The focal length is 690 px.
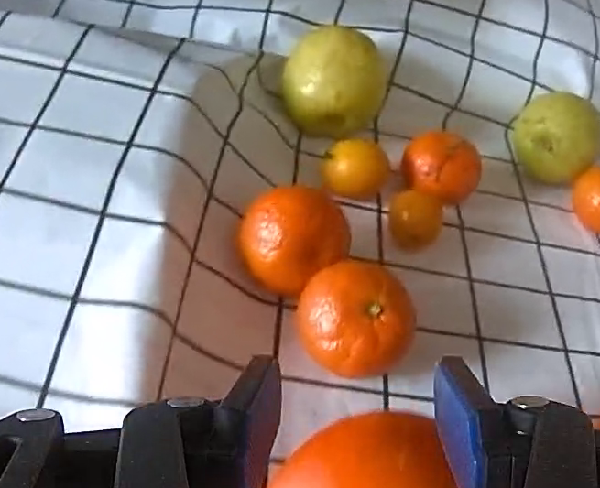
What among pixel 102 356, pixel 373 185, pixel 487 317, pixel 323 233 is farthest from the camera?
pixel 373 185

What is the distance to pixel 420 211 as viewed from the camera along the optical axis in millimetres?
340

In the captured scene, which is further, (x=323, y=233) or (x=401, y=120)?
(x=401, y=120)

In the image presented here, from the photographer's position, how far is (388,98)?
42.6 centimetres

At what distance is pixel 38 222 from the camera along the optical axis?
10.59 inches

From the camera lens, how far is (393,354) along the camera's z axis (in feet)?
0.872

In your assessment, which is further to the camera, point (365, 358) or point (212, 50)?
point (212, 50)

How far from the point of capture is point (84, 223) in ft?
0.890

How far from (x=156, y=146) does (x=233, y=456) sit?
0.217 meters

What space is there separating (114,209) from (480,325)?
0.178m

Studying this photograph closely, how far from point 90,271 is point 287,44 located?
0.741 feet

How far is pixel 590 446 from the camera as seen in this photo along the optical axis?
3.32 inches

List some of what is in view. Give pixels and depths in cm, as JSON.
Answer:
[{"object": "large orange", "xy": [380, 487], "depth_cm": 17.8}]

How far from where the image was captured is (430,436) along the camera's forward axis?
7.70 inches

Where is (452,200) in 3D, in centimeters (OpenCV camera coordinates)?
(8.3, -2.4, 36.9)

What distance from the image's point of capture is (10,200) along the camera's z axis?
270 millimetres

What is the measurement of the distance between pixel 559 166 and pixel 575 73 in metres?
0.096

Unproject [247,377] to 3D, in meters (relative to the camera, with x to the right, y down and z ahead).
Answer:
(-0.010, 0.025, 0.126)
